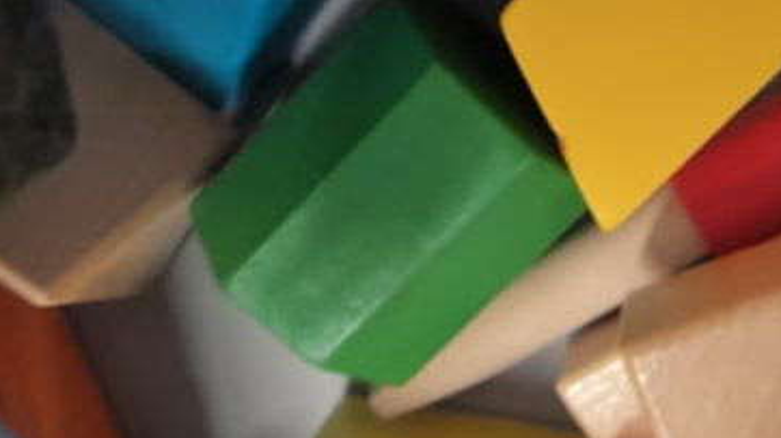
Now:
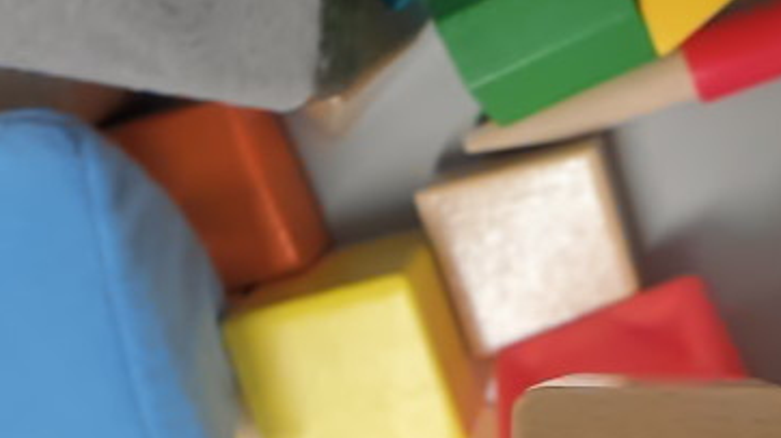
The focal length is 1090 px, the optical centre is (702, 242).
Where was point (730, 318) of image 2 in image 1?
out of view
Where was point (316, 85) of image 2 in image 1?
out of view
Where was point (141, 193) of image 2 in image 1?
out of view
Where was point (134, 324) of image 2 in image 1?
out of view
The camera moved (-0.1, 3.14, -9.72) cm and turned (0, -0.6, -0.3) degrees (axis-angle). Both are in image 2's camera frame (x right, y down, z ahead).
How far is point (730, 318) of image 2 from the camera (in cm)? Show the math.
In image 1: out of view, so can't triangulate
Depth by eye ≈ 29.0 cm
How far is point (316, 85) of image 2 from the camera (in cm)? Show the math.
In image 1: out of view, so can't triangulate
Depth by eye ≈ 19.0 cm
